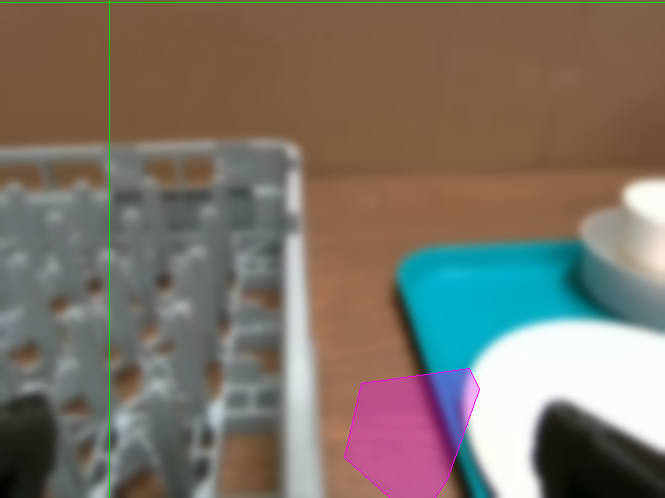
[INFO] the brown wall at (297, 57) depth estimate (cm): 55
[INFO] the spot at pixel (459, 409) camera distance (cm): 30
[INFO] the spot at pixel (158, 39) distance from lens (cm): 52
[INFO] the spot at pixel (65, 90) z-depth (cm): 54
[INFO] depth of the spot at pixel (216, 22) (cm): 52
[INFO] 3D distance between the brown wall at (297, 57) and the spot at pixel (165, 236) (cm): 26
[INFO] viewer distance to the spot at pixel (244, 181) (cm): 43
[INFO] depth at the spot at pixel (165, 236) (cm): 41
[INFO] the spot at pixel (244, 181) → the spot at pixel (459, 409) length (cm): 25
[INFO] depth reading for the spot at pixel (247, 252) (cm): 42
